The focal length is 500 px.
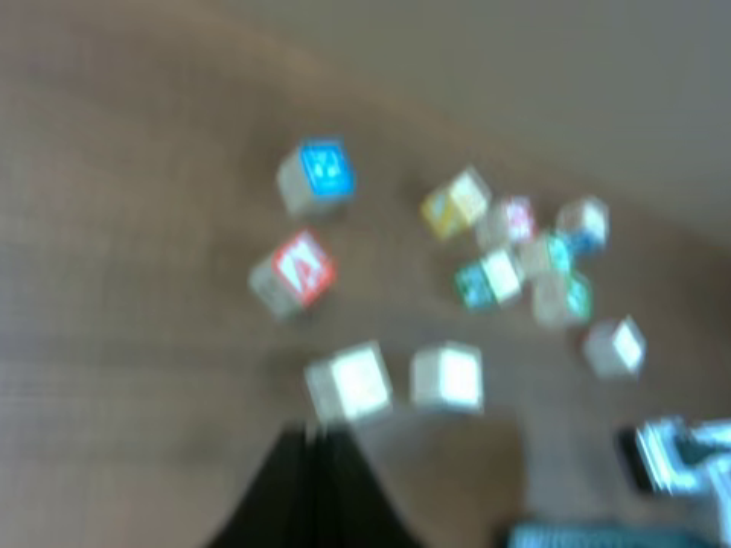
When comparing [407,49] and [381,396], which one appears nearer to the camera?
[381,396]

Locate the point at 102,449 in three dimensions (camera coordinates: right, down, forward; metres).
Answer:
(-0.112, 0.075, 0.201)

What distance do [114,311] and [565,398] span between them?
33.3 centimetres

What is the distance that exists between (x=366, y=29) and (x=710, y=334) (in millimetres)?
517

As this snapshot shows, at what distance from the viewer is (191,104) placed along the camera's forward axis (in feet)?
0.920

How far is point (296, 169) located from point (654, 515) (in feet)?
1.293

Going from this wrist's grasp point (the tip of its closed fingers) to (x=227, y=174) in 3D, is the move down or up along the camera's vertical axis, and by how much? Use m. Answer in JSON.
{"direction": "up", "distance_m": 0.092}

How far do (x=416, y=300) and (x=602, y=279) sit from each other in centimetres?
24.4

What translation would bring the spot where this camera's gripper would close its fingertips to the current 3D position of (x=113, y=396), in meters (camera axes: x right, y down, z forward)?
(-0.102, 0.021, 0.115)

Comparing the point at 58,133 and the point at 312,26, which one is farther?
the point at 312,26

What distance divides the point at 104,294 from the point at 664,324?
0.529 m

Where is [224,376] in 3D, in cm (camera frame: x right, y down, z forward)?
(-7.1, 5.1, 24.2)

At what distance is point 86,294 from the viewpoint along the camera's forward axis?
0.708 feet

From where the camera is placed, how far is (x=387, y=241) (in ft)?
1.108

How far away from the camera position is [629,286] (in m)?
0.515

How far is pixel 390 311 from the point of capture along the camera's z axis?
0.319 metres

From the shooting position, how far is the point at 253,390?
9.79 inches

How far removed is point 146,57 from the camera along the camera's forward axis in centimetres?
27.2

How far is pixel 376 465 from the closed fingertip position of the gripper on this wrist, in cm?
19.8

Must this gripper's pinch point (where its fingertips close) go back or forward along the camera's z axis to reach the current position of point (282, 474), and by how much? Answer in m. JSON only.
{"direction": "back", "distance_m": 0.024}

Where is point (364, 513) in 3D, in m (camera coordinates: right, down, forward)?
(0.000, 0.030, 0.061)

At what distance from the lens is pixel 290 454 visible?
0.253 feet

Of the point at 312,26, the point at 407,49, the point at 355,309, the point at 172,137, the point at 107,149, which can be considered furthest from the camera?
the point at 407,49

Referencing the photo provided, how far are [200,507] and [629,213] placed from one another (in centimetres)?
53.4

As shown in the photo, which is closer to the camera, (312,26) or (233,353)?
(233,353)

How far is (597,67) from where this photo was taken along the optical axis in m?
0.384

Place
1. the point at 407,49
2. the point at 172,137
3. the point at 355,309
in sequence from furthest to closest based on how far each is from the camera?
the point at 407,49, the point at 355,309, the point at 172,137
